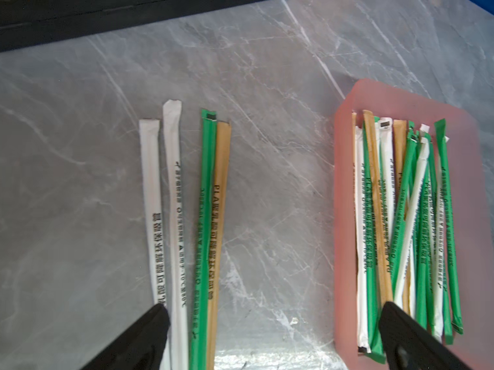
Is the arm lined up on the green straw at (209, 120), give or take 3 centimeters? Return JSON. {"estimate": false}
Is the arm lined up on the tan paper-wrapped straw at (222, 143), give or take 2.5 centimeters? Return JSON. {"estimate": false}
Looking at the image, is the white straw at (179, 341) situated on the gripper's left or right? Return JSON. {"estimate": "left"}
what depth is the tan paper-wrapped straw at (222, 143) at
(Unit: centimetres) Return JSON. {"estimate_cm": 20.4}
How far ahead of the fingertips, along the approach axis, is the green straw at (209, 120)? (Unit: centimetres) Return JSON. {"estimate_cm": 14.9}
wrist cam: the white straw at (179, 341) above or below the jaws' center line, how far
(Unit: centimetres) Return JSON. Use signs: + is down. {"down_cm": 8.7}
